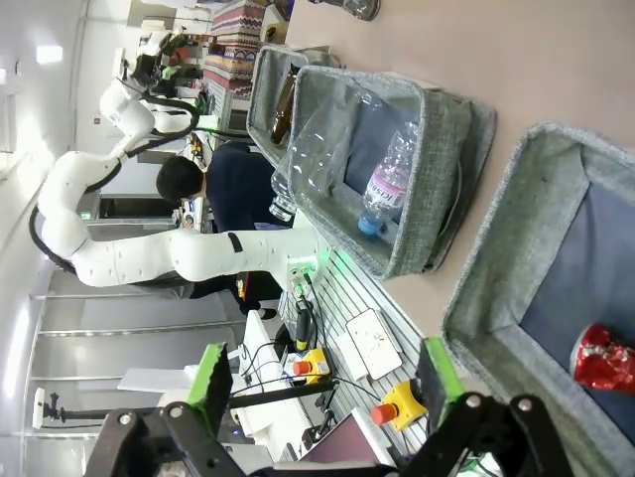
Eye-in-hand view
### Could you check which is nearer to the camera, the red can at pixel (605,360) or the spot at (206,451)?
The spot at (206,451).

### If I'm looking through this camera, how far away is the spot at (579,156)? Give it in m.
About 0.243 m.

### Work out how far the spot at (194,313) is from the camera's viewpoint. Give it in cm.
About 385.0 cm.

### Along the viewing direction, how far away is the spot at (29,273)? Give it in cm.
About 290.5 cm.

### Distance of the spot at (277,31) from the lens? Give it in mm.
About 2192 mm.

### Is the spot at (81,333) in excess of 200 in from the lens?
No.

